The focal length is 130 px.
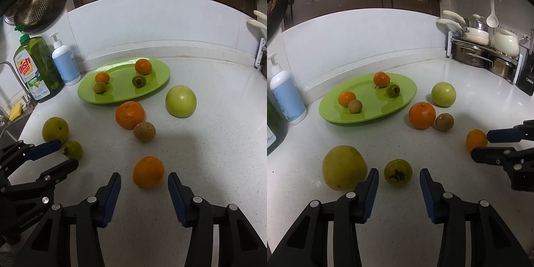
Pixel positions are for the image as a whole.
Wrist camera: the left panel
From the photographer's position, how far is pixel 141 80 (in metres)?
0.230

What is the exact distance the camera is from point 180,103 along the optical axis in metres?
0.165

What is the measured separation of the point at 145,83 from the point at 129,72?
0.315ft

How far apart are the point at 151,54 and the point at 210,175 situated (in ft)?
1.270

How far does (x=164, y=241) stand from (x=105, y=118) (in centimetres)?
20.2

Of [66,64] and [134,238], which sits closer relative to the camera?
[134,238]

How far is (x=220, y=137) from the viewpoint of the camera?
154 millimetres

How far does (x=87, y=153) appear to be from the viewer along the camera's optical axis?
0.178 metres

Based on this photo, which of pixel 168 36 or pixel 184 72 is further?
pixel 168 36

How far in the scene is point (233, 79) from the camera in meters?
0.248

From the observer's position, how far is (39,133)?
0.781 feet

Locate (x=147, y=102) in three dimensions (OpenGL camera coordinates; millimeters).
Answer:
(24, 55, -223)

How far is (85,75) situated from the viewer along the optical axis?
0.378 m

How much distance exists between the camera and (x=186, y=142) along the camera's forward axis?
0.161m

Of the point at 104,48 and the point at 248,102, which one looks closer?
the point at 248,102

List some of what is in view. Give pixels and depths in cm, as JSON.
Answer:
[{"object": "small orange", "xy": [148, 172], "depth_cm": 11.9}]

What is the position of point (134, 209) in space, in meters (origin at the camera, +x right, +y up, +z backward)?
(-0.001, -0.083, -0.122)

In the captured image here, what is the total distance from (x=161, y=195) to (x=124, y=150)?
78mm
